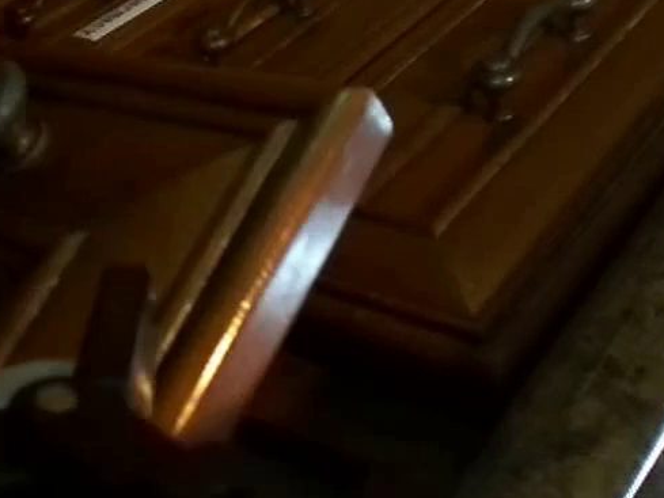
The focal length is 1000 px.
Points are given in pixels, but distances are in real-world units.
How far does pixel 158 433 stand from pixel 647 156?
1.005 ft

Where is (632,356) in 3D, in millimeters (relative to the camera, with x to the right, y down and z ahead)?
(79, 28, 276)

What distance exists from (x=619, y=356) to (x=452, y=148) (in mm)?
151

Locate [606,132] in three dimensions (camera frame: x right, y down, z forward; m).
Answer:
(0.105, -0.045, 0.395)

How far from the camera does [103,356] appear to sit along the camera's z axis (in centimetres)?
12.7

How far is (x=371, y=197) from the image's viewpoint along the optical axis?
0.394 metres

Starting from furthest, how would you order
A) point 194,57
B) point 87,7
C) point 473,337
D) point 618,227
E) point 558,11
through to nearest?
point 87,7 → point 194,57 → point 558,11 → point 618,227 → point 473,337

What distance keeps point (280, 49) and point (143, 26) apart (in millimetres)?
113

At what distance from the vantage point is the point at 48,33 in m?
0.614

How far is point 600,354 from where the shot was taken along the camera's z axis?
278 mm

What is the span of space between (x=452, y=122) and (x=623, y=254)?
129 millimetres

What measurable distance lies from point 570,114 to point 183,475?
342 mm

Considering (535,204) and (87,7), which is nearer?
(535,204)

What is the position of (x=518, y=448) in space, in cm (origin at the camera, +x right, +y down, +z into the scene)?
(4.6, 5.0, 26.2)

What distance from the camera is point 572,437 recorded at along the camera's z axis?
0.855ft

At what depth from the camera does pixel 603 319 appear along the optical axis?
0.950 feet

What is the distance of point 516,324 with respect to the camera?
319 millimetres

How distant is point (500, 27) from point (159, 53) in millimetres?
188

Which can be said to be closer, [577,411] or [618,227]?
[577,411]

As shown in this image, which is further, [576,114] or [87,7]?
[87,7]

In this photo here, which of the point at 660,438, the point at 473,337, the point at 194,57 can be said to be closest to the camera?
the point at 660,438

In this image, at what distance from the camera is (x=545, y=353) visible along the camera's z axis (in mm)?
310

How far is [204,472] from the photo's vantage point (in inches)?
3.74
